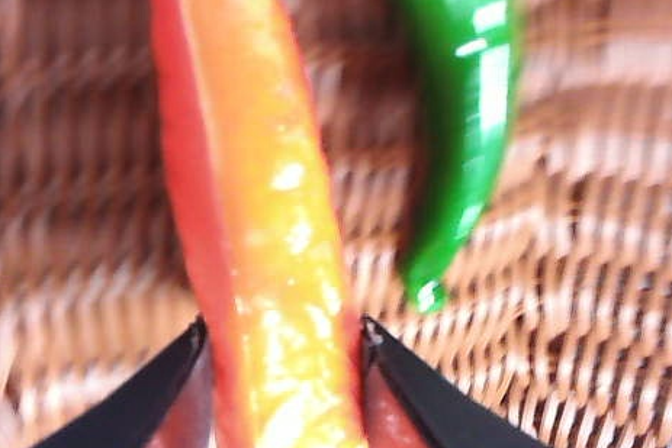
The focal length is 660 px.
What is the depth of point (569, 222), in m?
0.170
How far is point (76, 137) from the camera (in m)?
0.131
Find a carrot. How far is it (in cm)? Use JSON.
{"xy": [248, 192], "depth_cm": 10.5}
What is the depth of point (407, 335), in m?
0.172
